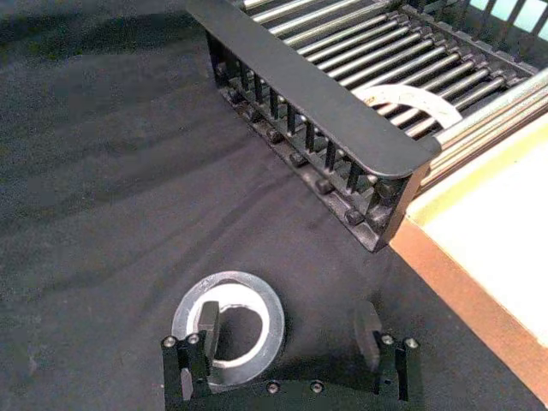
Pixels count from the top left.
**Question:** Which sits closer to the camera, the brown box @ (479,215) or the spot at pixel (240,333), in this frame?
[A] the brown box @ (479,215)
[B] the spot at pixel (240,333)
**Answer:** B

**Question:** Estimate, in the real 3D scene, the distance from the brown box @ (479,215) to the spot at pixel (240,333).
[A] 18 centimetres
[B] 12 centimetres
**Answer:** A

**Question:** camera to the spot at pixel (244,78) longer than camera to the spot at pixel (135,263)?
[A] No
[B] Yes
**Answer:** B

